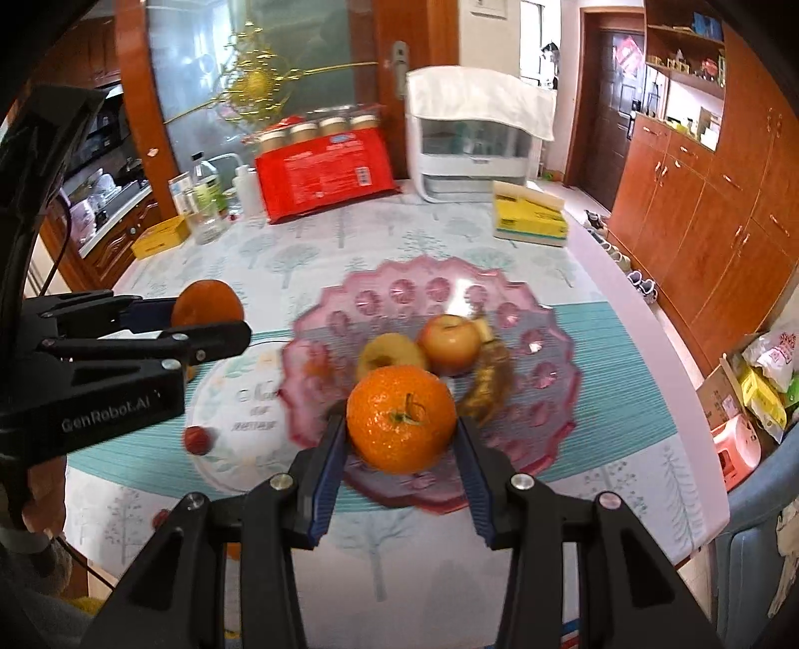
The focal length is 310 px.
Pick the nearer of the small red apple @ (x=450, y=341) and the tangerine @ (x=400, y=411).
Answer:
The tangerine is nearer.
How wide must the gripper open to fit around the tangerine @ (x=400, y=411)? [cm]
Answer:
Just about 4.1 cm.
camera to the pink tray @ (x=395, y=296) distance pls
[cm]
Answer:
Its depth is about 35.2 cm.
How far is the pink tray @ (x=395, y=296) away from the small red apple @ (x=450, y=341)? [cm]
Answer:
Roughly 10.3 cm in a straight line.
